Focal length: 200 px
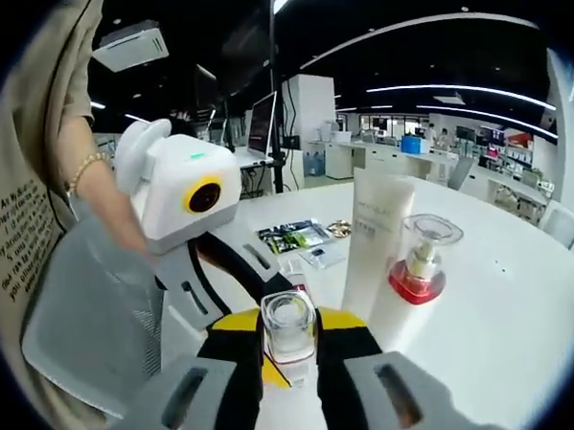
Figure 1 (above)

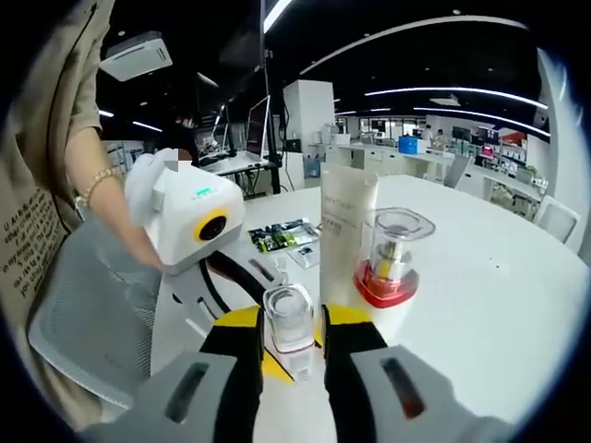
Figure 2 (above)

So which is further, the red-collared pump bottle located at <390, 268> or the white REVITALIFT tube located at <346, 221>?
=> the white REVITALIFT tube
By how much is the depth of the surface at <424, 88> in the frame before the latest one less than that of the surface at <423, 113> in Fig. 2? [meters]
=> 0.58 meters
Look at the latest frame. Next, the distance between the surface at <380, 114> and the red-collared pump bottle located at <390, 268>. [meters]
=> 6.14 meters
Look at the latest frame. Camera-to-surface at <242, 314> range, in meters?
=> 0.10 meters
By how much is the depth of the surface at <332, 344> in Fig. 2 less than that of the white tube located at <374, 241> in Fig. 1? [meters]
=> 0.07 meters
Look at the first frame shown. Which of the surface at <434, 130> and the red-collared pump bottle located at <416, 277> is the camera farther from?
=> the surface at <434, 130>
